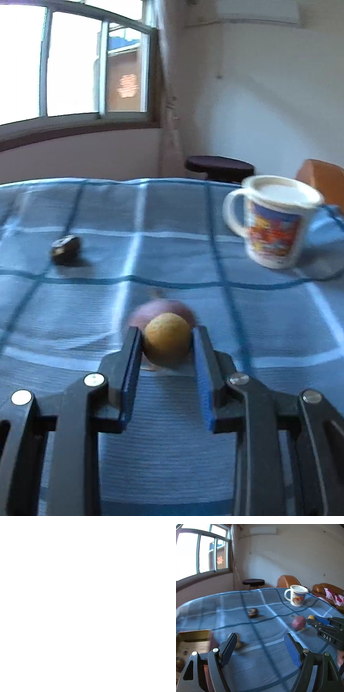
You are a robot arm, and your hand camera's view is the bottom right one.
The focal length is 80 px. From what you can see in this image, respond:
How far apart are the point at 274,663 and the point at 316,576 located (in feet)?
9.454

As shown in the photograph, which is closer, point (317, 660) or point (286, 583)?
point (317, 660)

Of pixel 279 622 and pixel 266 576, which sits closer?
pixel 279 622

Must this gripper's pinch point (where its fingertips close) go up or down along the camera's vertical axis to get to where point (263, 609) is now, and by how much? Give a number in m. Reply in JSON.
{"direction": "up", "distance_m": 0.037}

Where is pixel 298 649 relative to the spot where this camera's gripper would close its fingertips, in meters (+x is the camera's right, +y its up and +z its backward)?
(0.043, -0.003, 0.055)

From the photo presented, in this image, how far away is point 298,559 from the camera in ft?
6.240

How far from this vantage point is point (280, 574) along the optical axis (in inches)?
89.59

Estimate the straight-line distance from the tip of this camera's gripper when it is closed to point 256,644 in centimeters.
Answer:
8.4

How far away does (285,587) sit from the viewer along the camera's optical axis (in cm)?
132.0

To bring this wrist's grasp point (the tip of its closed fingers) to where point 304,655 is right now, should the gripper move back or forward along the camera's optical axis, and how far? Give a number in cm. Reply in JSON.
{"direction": "back", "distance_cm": 6.4}

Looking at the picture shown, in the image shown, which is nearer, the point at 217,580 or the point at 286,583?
the point at 286,583

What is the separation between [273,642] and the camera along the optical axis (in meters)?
0.202

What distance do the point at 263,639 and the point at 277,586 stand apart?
2.155 meters

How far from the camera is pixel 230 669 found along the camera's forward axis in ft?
0.417

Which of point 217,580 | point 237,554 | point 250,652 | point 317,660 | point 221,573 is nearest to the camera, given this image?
point 317,660

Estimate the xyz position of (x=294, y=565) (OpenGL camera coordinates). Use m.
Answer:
(1.063, 1.325, -2.031)

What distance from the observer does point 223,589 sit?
1.820m

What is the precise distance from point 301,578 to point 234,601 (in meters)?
2.487

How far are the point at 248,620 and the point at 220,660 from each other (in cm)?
23.0

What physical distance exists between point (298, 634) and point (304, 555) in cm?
264.7

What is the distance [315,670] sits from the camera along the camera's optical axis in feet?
0.353

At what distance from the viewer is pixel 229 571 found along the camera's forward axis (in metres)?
1.984

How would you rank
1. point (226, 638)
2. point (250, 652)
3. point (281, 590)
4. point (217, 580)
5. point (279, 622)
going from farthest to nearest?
point (217, 580)
point (281, 590)
point (279, 622)
point (226, 638)
point (250, 652)

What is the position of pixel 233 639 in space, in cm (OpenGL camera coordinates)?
(-3.6, -4.3, -9.6)

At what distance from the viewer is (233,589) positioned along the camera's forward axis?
2358mm

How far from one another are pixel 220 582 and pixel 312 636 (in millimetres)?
1946

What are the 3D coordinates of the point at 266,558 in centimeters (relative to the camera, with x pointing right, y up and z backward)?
(20.2, 151.6, -210.2)
